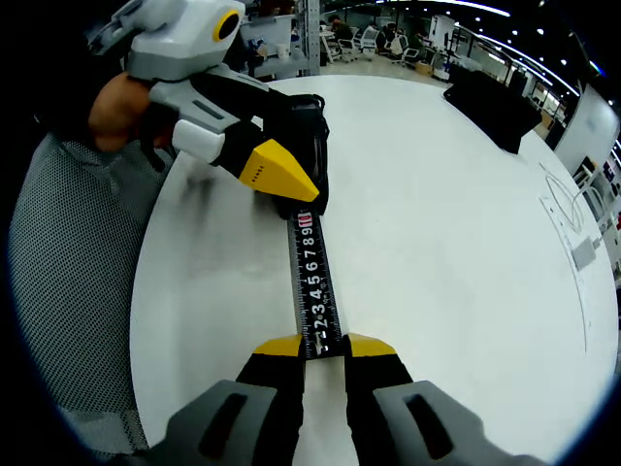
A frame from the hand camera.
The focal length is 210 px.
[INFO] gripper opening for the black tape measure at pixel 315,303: 23 mm
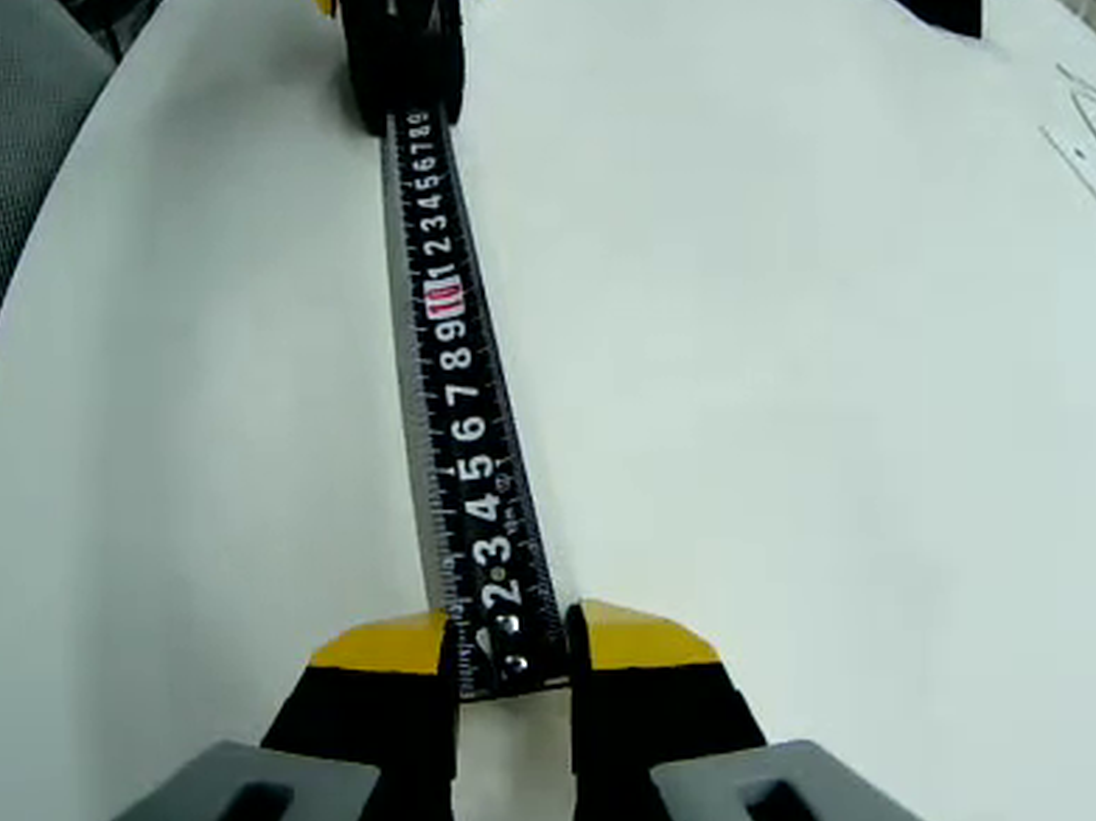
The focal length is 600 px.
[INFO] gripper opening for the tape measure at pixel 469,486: 25 mm
